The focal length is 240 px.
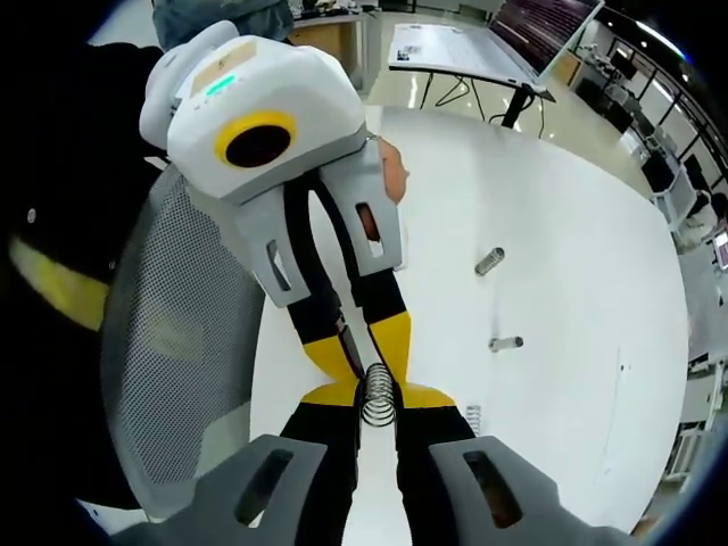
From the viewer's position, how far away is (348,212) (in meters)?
0.111

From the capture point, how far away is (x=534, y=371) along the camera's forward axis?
0.242 meters

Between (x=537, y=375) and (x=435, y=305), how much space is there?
17.1 cm

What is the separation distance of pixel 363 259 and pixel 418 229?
0.683ft

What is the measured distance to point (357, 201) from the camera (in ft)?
0.361

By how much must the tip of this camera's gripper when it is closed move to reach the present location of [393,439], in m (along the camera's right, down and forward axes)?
(0.017, 0.118, 0.098)

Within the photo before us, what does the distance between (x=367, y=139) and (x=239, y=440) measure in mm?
373

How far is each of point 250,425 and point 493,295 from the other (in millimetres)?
343

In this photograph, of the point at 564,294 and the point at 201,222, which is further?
the point at 564,294

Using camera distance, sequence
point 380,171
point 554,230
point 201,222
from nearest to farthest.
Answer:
point 380,171, point 201,222, point 554,230

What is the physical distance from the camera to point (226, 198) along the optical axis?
0.092 metres

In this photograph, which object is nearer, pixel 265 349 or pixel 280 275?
pixel 280 275

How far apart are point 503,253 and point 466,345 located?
0.366 ft

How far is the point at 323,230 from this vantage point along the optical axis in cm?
30.5

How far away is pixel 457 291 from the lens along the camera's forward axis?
0.909ft

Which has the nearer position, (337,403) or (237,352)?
(337,403)

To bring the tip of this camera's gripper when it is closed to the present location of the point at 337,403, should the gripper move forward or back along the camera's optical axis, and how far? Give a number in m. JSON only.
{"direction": "back", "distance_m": 0.041}

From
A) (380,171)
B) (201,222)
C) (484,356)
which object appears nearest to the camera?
(380,171)

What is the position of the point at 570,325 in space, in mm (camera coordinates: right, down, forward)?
(283, 69, 258)

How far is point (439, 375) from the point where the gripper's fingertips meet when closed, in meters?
0.147

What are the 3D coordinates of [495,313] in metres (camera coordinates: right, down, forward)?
(0.148, 0.044, 0.268)

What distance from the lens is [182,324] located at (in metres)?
0.195

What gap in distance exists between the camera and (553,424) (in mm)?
214

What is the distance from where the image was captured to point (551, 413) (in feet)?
0.723

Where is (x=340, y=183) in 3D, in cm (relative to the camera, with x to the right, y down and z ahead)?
(-1.6, -4.5, 10.7)

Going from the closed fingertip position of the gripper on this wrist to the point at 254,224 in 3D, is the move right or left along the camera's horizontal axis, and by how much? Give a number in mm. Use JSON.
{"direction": "left", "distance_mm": 65}

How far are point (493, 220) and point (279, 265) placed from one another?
0.301 m
